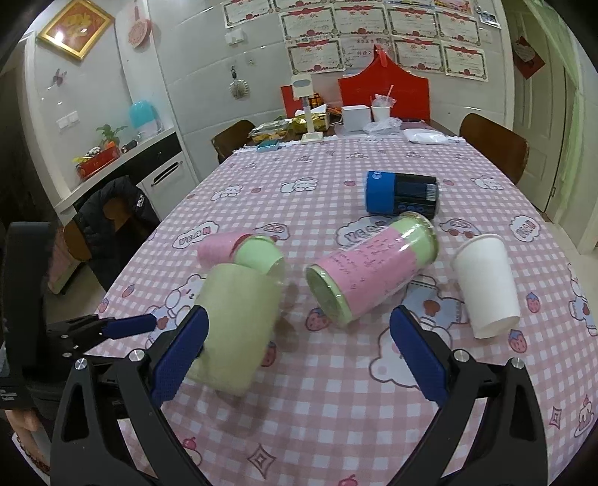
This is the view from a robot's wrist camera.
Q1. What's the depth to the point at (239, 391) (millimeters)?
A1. about 151 millimeters

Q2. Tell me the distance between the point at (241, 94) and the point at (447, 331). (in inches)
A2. about 55.3 inches

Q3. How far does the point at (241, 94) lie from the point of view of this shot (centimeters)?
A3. about 110.5 centimeters

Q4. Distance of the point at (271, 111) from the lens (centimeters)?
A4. about 115.6 centimeters

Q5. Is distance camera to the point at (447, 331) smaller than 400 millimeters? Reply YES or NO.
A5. YES

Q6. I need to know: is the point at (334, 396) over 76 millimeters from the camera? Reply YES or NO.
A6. YES

